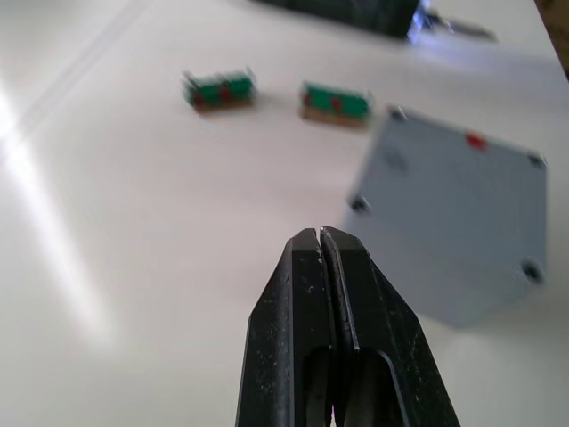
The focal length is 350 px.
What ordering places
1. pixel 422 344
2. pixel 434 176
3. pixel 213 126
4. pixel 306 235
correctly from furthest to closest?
pixel 213 126 → pixel 434 176 → pixel 306 235 → pixel 422 344

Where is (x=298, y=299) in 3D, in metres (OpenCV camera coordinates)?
(0.003, 0.016, 0.065)

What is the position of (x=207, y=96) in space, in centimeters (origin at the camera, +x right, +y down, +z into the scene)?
(-5.2, -7.9, 23.6)

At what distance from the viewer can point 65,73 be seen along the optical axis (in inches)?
10.37

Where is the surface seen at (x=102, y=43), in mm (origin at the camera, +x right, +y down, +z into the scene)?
(-151, -141, 288)

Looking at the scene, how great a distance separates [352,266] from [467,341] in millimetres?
126

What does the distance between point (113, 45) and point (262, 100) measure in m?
0.14

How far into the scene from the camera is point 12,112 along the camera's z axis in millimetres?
237

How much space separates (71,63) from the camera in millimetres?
271

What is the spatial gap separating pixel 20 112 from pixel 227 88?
0.14 m

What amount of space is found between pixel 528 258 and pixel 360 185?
67mm

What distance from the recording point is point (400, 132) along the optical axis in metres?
0.16

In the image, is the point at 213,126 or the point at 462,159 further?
the point at 213,126

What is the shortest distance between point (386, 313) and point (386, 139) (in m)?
0.11

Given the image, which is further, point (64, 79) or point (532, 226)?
point (64, 79)

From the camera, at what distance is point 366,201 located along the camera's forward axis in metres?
0.14

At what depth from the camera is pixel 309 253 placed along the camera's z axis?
0.08m

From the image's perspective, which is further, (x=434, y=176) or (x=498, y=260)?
(x=434, y=176)

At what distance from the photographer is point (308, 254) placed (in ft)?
0.25

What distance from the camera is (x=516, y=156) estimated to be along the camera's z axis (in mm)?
159

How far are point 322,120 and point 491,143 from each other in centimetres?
11.2

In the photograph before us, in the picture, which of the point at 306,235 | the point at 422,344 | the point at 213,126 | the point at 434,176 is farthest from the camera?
the point at 213,126

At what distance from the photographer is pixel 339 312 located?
6.5 cm
